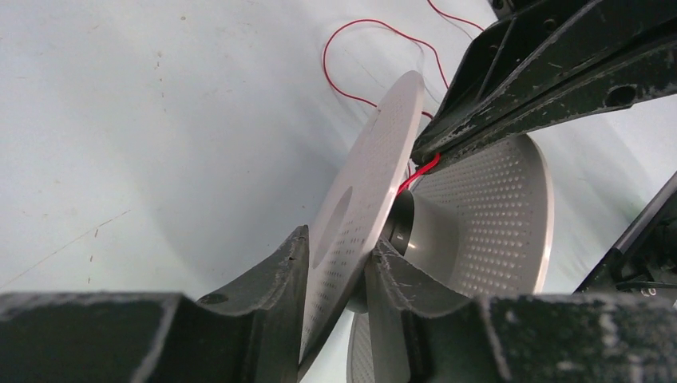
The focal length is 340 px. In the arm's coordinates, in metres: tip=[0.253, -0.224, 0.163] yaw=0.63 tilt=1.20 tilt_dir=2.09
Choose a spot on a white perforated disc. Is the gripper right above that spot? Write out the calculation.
White perforated disc: pixel (351, 217)
Where the gripper would land: (337, 235)
Gap right in the picture ≈ 0.004 m
Gap up in the picture ≈ 0.005 m
Picture right, in the arm's axes = (cos(yaw), sin(yaw)) = (cos(0.63), sin(0.63)) = (0.808, 0.589)
Picture up, in the arm's axes = (-sin(yaw), cos(yaw)) = (-0.589, 0.808)
Move = gap right · picture right + gap up · picture up = 0.004 · (0.808, 0.589) + 0.005 · (-0.589, 0.808) = (0.000, 0.006) m
Goal = tip + move = (0.253, -0.224) + (0.000, 0.006) = (0.253, -0.218) m
Distance to move = √(0.000² + 0.006²) = 0.006 m
Lined up (within 0.02 m)? 0.006 < 0.02, so yes
